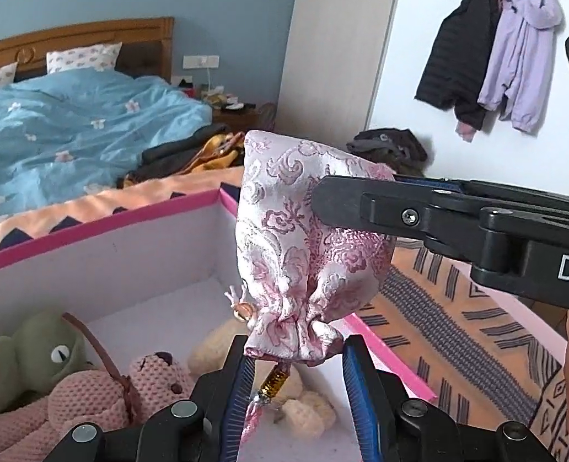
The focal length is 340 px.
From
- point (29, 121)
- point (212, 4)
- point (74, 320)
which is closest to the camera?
point (74, 320)

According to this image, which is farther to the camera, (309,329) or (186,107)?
(186,107)

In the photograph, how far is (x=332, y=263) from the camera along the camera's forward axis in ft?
0.349

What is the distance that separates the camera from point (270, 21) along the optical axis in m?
1.998

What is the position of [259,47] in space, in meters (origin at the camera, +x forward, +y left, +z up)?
(2.077, 0.182, 1.263)

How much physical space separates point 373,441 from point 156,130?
3.793 feet

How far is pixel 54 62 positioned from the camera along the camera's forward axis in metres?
1.275

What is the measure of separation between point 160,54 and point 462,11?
1587 mm

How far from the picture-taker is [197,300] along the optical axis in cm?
30.9

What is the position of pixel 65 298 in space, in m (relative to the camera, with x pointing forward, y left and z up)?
(0.231, 0.180, -0.051)

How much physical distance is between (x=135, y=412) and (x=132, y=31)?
199.5cm

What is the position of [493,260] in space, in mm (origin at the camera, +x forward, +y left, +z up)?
(67, -48, -6)

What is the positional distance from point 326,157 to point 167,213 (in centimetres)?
18.7

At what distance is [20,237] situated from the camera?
1.080 feet

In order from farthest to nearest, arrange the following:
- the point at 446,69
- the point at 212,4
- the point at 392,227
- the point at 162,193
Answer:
1. the point at 212,4
2. the point at 446,69
3. the point at 162,193
4. the point at 392,227

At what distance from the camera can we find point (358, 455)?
209mm

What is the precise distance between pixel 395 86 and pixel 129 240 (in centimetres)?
166.7

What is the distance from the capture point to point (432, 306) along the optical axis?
1.155 feet

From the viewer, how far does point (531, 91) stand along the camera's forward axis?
3.062 ft

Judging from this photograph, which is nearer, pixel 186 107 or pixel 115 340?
pixel 115 340

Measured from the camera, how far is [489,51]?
1.010 meters

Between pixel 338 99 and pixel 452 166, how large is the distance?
83.2 cm

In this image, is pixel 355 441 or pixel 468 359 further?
pixel 468 359
